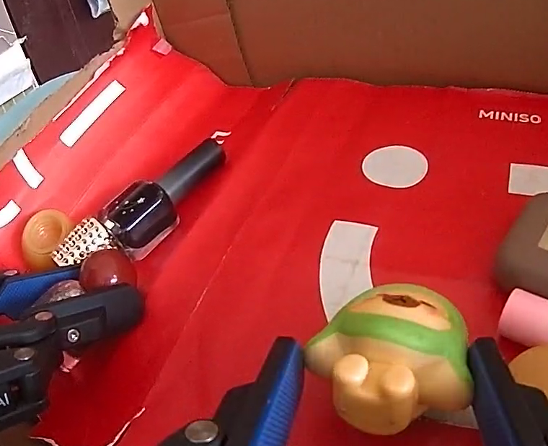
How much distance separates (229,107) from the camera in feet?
0.99

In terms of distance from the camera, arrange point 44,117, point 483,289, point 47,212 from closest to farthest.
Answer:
point 483,289 → point 47,212 → point 44,117

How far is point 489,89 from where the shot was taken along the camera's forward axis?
9.05 inches

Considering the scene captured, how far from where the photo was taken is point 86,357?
0.18 meters

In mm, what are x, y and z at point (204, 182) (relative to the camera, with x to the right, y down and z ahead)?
(-38, -21, 237)

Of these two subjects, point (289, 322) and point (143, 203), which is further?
point (143, 203)

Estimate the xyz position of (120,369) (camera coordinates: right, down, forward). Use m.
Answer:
(-0.066, 0.058, 0.168)

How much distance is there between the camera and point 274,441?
8.8 centimetres

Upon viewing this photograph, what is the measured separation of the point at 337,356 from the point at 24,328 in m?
0.10

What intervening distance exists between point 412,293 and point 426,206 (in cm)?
7.8

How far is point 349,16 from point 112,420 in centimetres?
24.1

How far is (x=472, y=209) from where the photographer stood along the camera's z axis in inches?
6.93

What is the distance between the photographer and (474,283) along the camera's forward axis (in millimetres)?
150

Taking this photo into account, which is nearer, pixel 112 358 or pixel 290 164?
pixel 112 358

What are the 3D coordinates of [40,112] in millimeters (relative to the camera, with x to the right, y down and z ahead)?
(-149, -67, 242)

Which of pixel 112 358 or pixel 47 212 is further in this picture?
pixel 47 212

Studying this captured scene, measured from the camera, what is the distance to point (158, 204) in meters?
0.21

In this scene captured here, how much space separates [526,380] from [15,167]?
0.27 meters

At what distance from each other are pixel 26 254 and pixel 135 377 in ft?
0.34

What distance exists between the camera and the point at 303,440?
0.424 feet

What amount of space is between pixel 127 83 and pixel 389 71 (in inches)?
7.08

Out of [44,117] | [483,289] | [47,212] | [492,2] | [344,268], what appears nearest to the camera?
[483,289]

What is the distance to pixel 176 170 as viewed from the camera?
23.0cm
